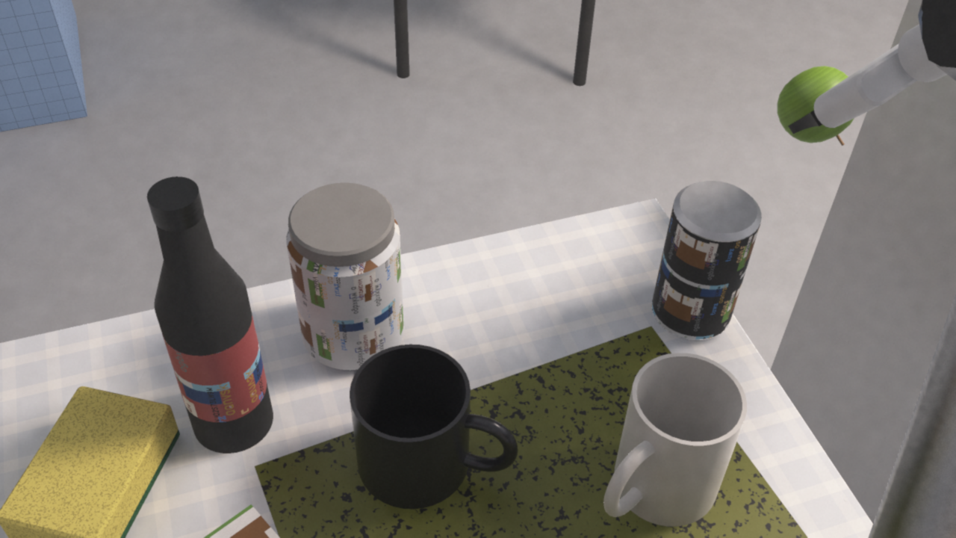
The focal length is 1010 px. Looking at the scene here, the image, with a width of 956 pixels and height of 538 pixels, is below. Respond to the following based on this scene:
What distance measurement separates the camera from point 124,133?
202.6 cm

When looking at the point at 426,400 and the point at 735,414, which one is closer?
the point at 735,414

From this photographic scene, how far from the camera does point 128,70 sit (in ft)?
7.125

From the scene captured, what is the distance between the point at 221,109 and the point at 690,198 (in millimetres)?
1515

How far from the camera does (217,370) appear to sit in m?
0.675

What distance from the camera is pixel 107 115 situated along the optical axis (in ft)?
6.774

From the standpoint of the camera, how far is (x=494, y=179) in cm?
195.3

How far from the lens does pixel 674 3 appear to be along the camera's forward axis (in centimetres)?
240.1

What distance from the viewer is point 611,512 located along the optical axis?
0.668 metres

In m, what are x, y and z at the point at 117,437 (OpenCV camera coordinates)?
(-0.253, 0.118, 0.709)

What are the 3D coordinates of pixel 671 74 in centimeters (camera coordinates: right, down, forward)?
(42.3, -42.4, 220.4)

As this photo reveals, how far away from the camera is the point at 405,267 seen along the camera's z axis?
879 mm

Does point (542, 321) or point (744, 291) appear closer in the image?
point (542, 321)

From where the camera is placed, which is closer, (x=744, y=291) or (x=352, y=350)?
(x=352, y=350)

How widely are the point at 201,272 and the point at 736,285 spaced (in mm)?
407

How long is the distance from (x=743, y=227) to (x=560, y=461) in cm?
21.9

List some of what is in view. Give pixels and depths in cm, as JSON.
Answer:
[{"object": "can", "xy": [704, 258], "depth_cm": 75.7}]

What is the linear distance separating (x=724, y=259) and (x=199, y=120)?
1534mm
